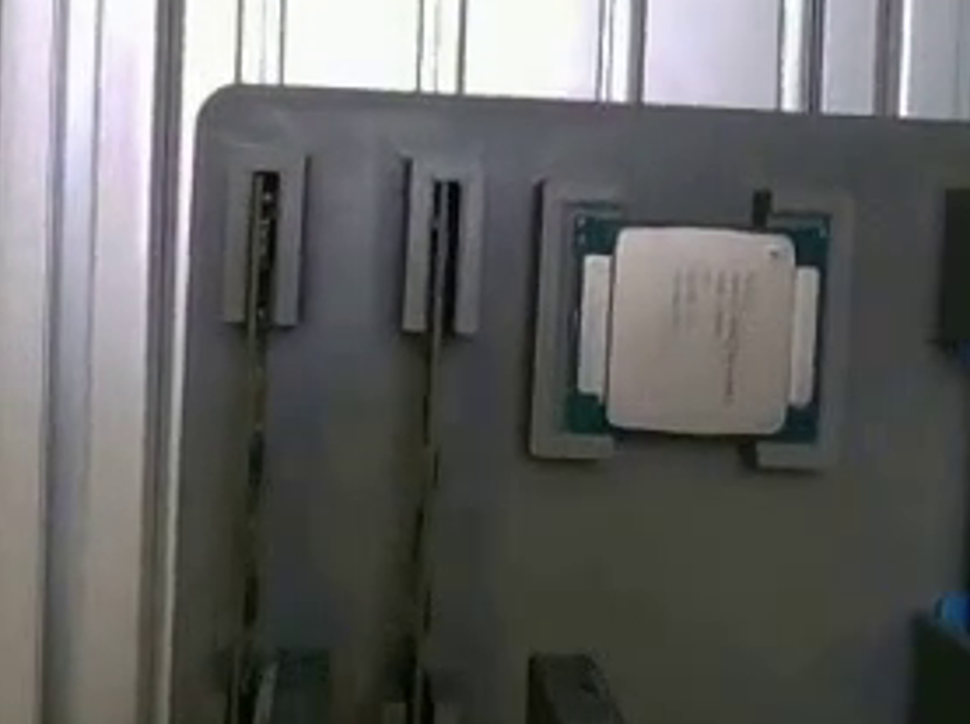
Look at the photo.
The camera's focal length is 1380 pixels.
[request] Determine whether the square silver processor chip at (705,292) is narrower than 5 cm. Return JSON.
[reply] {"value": true}
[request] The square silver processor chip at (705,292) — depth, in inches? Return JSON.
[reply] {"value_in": 11.1}
